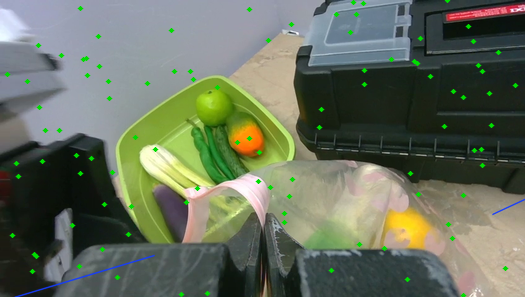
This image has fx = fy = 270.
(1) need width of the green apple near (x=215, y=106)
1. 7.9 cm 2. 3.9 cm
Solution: 1. 7.9 cm
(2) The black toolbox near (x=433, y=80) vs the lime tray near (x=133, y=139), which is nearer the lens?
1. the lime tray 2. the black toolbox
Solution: 2. the black toolbox
